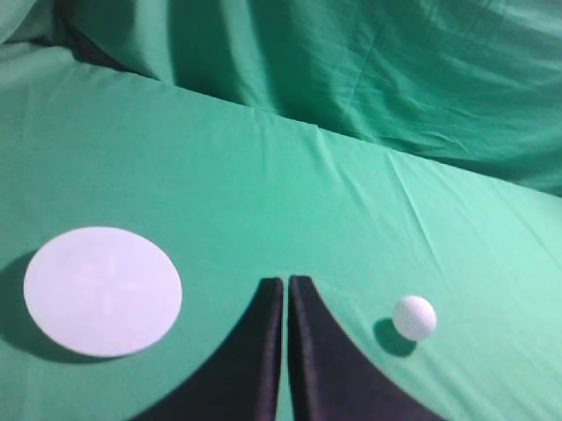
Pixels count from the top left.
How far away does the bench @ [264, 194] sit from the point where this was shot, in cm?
Approximately 43.4 cm.
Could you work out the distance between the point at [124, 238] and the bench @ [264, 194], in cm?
Approximately 15.3 cm.
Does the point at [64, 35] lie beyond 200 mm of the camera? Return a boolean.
True
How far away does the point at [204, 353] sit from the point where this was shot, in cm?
Approximately 28.5 cm.
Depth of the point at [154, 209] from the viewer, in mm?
Approximately 366 mm.
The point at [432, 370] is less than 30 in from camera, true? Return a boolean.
True
